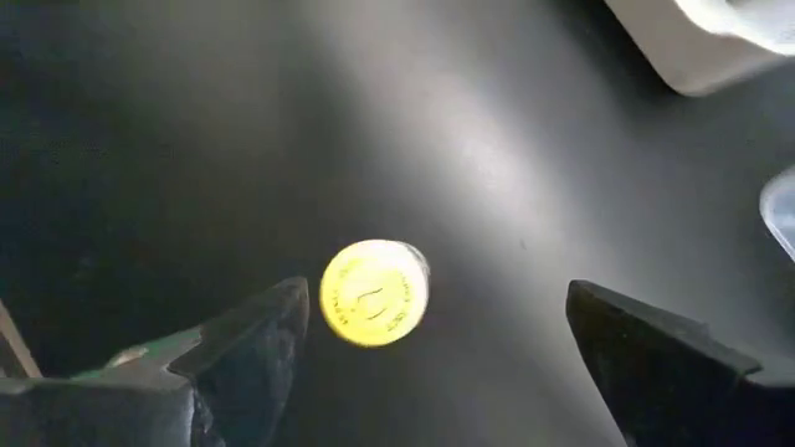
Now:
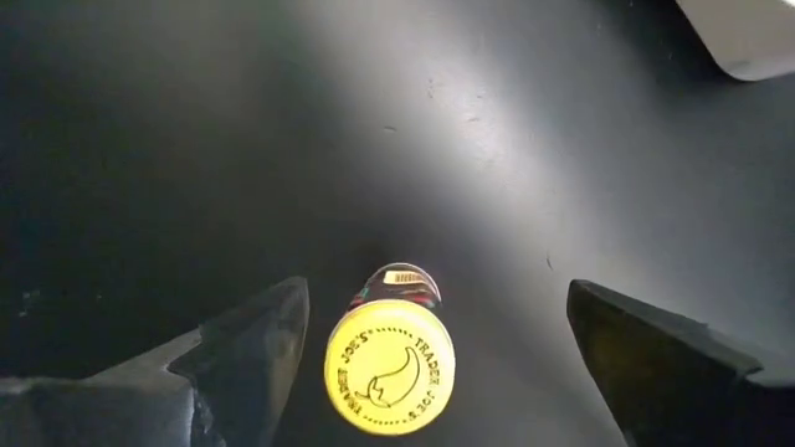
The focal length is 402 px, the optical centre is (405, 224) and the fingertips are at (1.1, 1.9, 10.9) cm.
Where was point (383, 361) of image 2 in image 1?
[367, 282]
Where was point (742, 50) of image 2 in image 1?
[679, 68]
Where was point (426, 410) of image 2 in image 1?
[399, 324]
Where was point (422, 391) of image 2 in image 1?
[397, 308]
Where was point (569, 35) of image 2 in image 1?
[542, 59]
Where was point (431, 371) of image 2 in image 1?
[405, 292]
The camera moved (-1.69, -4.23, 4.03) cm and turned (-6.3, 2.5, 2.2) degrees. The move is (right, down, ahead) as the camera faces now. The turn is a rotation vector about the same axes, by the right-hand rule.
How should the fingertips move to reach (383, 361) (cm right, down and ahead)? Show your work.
Same point in image 1: (367, 282)
Lens distortion: small
Without the rotation = (367, 282) rotated by (6.3, -2.5, -2.2) degrees = (351, 239)
Disparity in y = 239 - 361 = -122 px
Pixels from centre = 239 - 224 = 15 px
Depth = (focal length * move down - pixels from centre * move ahead) / disparity = (402 * (-4.23) - 15 * 4.03) / (-122) = (-1700.46 - 60.45) / (-122) = -1760.91 / (-122) = 14.4 cm
Right of the camera = (x - centre x) * depth / focal length = (383 - 405) * 14.4 / 402 = -0.8 cm
Down from the camera = (y - centre y) * depth / focal length = (361 - 224) * 14.4 / 402 = 4.9 cm
From the fingertips = (right, down, depth) - fingertips = (-0.8, 4.9, 14.4) - (1.1, 1.9, 10.9) = (-1.9, 3.0, 3.5) cm
Between the fingers? no
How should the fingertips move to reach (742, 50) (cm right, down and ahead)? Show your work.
Same point in image 1: (679, 68)
Lens distortion: small
Without the rotation = (679, 68) rotated by (6.3, -2.5, -2.2) degrees = (660, 10)
Disparity in x = 660 - 742 = -82 px
Pixels from centre = 660 - 405 = 255 px
Depth = (focal length * move right - pixels from centre * move ahead) / disparity = (402 * (-1.69) - 255 * 4.03) / (-82) = (-679.38 - 1027.65) / (-82) = -1707.03 / (-82) = 20.8 cm
Right of the camera ~ 17.6 cm
Down from the camera ~ -9.2 cm
From the fingertips = (right, down, depth) - fingertips = (17.6, -9.2, 20.8) - (1.1, 1.9, 10.9) = (16.5, -11.1, 9.9) cm
Between the fingers? no
